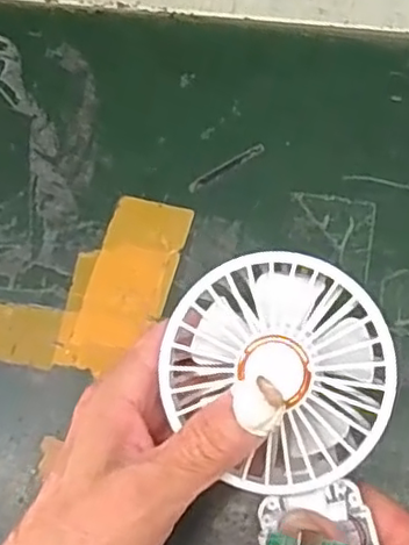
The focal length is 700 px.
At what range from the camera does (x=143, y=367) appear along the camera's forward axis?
28.7 centimetres

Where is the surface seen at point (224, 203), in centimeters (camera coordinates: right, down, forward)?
(1.2, -4.0, 40.8)

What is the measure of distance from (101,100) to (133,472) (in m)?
0.254

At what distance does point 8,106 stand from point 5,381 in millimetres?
168

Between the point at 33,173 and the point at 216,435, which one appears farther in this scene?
the point at 33,173

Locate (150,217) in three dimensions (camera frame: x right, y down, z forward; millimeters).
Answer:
(-31, -32, 410)

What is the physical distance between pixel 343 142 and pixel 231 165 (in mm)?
69

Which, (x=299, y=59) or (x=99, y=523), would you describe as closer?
(x=99, y=523)

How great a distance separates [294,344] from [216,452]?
0.156 ft

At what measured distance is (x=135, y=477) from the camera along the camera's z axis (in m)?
0.248

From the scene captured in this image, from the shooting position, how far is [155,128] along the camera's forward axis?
423 millimetres

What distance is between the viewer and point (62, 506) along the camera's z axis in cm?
25.6

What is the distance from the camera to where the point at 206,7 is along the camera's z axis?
1.446 ft

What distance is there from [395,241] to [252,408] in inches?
6.92

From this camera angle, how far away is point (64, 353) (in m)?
0.392

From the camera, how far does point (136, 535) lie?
24.6 centimetres

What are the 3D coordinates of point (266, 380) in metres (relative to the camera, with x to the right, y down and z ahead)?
(0.023, 0.039, 0.258)

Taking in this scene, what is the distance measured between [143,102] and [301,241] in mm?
130

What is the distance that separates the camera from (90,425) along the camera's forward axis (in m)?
0.269

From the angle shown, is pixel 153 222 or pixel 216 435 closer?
pixel 216 435

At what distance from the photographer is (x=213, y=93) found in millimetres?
427
